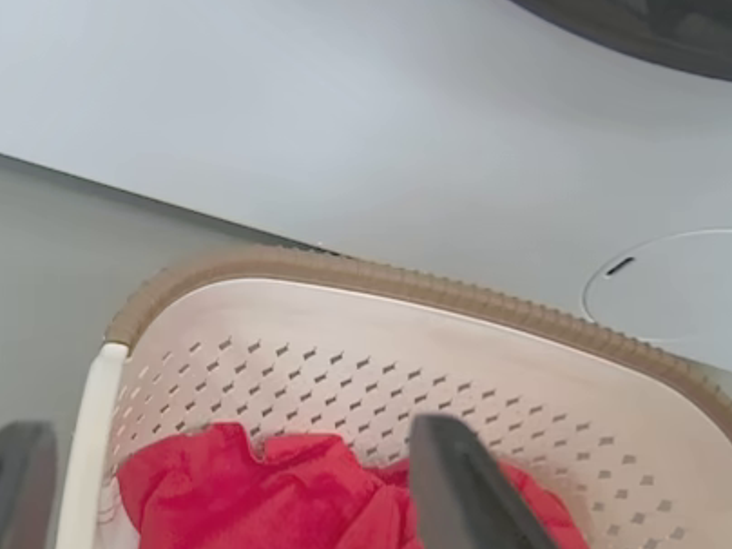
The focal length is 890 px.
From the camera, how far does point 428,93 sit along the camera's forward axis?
0.43 m

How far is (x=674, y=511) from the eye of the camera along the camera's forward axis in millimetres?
476

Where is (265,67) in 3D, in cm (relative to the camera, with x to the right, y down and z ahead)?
(-4.7, -9.3, 41.5)

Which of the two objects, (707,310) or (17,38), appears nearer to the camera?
(17,38)

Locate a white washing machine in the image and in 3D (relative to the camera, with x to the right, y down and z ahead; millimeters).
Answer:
(269,13), at (-43, -110, 393)

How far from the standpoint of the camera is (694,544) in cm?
46.7

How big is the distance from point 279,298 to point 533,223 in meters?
0.18

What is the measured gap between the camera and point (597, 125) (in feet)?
1.48

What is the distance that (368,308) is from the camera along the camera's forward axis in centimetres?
40.3

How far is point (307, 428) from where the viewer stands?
17.50 inches

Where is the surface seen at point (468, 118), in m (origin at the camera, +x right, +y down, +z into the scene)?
(0.046, -0.073, 0.446)

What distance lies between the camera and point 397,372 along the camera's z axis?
43.7 centimetres

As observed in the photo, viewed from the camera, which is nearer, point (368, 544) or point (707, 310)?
point (368, 544)

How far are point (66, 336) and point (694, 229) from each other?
1.122 feet

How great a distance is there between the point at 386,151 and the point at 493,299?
0.321 feet

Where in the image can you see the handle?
(78, 539)

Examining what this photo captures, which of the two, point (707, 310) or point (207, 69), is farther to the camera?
point (707, 310)

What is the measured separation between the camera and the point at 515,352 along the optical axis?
439 millimetres

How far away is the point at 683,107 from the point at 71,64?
27.9cm
